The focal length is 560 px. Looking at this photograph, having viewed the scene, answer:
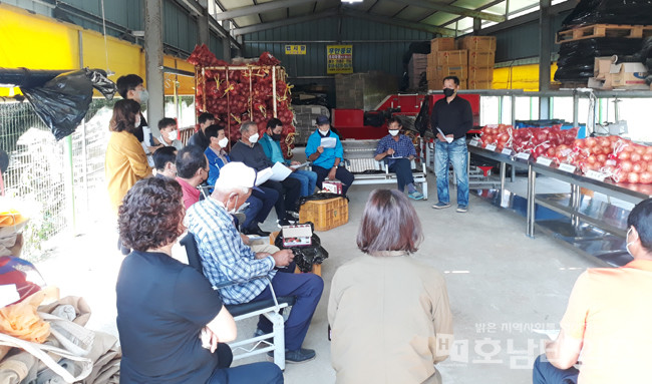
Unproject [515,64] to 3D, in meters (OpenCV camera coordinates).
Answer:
(4.85, -3.27, 14.48)

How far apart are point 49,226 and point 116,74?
2.39 meters

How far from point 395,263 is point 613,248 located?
3754 millimetres

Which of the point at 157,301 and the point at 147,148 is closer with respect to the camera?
the point at 157,301

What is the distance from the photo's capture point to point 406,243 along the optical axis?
2.07 meters

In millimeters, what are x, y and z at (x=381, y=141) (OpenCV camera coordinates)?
(795, -716, 8055)

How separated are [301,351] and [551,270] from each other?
8.52ft

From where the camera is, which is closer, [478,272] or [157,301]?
[157,301]

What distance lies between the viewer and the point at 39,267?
4.93 meters

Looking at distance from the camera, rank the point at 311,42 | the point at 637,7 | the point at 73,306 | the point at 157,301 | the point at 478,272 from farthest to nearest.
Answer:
the point at 311,42 → the point at 637,7 → the point at 478,272 → the point at 73,306 → the point at 157,301

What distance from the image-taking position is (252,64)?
9.22 m

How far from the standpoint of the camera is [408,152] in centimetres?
794

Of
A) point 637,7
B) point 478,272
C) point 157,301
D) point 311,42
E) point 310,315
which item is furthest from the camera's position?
point 311,42

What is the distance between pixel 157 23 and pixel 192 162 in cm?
410

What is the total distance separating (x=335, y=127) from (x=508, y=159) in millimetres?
9378

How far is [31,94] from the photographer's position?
375cm

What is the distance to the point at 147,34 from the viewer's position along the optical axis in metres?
7.07

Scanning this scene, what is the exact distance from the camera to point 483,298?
4.27m

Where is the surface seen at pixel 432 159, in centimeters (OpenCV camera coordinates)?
(212, -64, 1122)

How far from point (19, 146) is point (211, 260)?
9.11 ft

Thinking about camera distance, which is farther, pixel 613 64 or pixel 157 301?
pixel 613 64

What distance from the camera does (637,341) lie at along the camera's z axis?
1.74 meters

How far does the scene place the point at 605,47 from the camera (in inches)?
273
